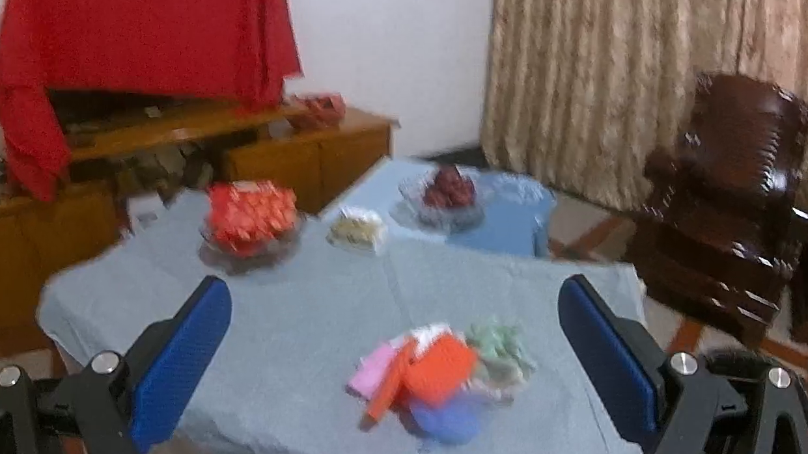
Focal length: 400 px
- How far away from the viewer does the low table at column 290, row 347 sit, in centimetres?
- About 65.0 cm from the camera.
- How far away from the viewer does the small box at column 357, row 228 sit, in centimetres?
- About 96.0 cm from the camera.
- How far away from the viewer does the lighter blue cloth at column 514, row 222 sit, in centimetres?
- About 112.8 cm from the camera.
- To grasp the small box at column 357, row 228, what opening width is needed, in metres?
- The small box at column 357, row 228: about 0.098 m.
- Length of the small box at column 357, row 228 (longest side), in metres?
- I'd guess 0.139 m.
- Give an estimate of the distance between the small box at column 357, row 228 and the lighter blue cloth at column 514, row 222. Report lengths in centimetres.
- Roughly 47.0 cm.
